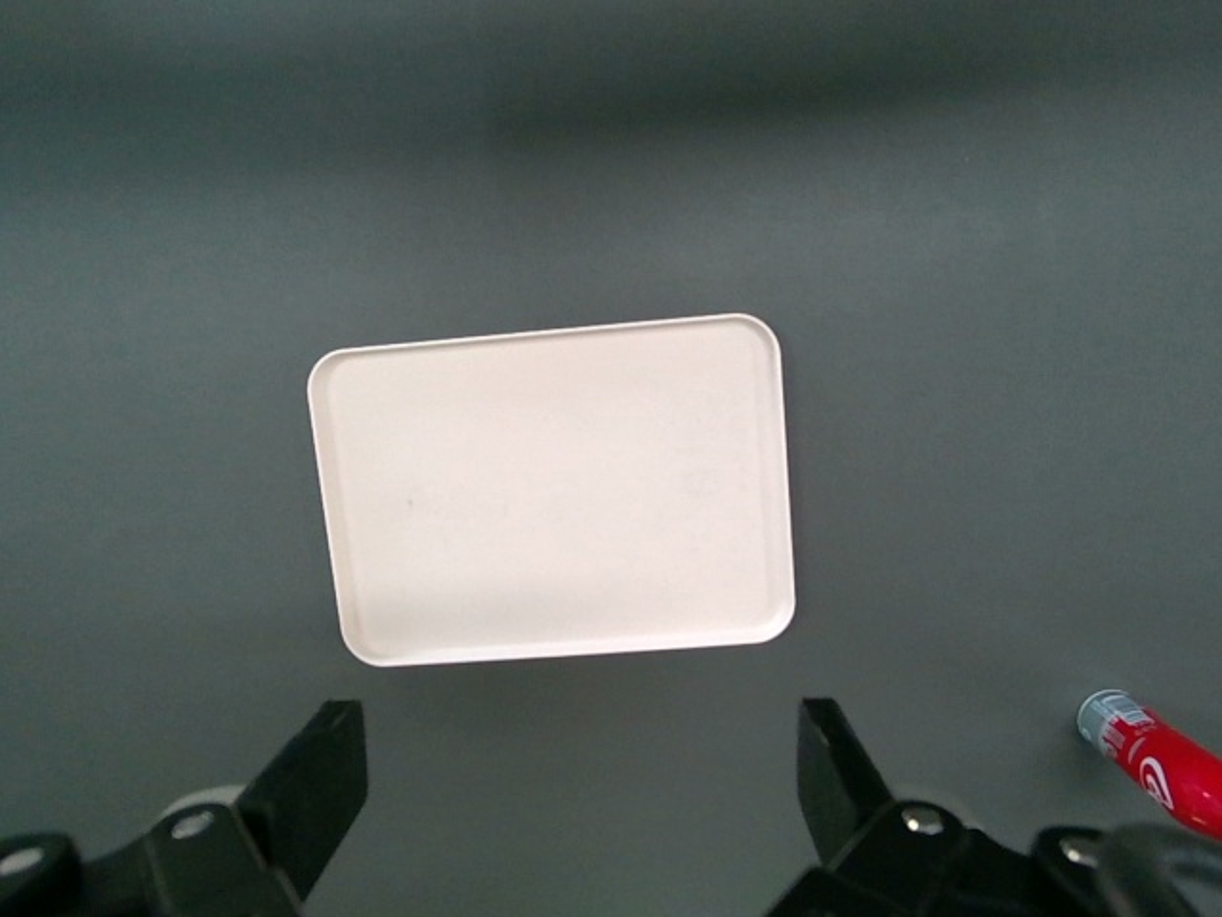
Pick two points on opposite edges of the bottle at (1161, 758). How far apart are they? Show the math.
True size ≈ 5.0 cm
Edge pixels: (1141, 785), (1181, 732)
Size in pixels = √((1181 − 1141)² + (785 − 732)²) = 66 px
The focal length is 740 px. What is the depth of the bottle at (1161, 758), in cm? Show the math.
Distance = focal length × true size ÷ size in pixels = 740 × 5.0 ÷ 66 = 56.1 cm
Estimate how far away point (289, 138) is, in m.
0.576
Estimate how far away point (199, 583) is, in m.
0.626
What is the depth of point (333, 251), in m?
0.586
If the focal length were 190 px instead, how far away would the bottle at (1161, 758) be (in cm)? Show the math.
Distance = focal length × true size ÷ size in pixels = 190 × 5.0 ÷ 66 = 14.4 cm
